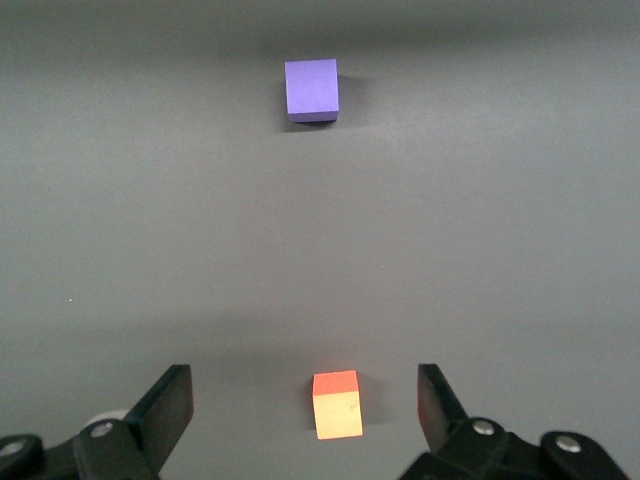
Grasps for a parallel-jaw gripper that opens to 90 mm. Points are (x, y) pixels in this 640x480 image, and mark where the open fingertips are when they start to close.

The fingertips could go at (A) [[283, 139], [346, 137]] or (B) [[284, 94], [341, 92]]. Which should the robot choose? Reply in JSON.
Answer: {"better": "B", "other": "misses"}

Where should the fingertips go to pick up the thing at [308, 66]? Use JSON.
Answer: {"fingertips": [[281, 95], [345, 92]]}

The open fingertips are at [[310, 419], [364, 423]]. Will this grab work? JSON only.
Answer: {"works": true}

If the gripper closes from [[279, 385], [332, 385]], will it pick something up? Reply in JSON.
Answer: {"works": false, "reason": "finger_hits_object"}

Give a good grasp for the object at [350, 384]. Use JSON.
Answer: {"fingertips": [[308, 405], [366, 401]]}

